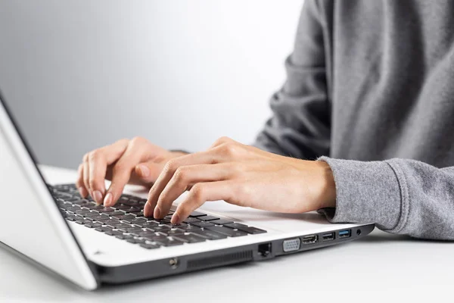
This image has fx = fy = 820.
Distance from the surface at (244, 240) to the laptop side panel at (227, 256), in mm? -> 20
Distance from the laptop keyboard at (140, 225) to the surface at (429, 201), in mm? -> 277
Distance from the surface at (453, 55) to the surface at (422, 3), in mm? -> 106
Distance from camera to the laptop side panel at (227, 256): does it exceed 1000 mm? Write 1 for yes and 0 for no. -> 0
